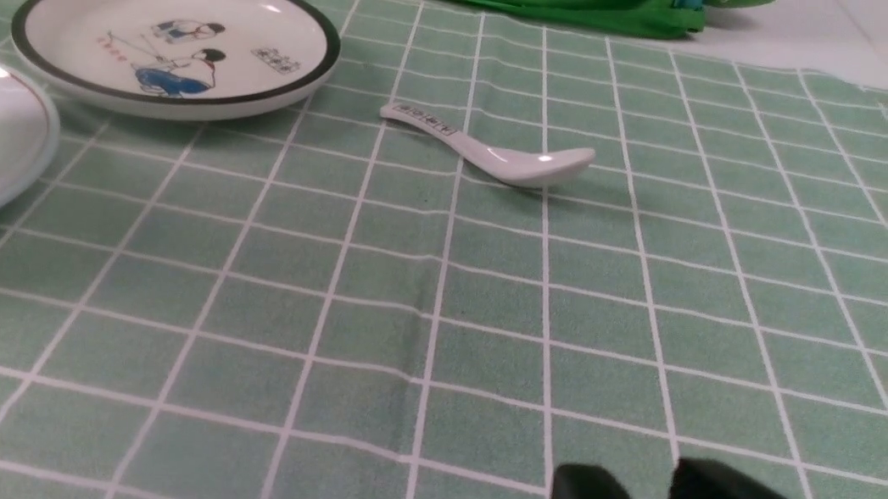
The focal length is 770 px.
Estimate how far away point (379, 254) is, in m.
0.364
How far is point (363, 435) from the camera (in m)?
0.283
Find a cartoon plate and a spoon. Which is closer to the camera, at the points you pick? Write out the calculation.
Cartoon plate: pixel (181, 60), depth ~ 47.0 cm
Spoon: pixel (520, 168), depth ~ 41.2 cm
Compare the depths: 41.2 < 47.0
Closer to the camera: spoon
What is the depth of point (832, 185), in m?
0.469
